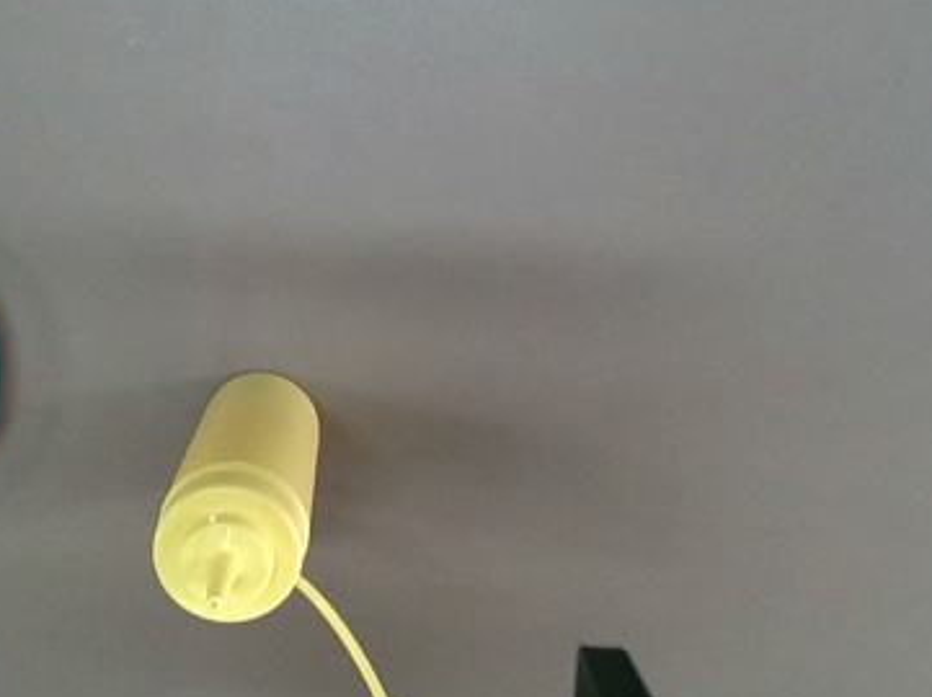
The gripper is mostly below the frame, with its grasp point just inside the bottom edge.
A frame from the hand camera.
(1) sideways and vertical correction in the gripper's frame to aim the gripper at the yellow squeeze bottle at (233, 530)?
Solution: Left by 3.7 cm / down by 5.7 cm.
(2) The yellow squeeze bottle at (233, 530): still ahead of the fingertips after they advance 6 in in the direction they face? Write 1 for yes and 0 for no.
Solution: 1
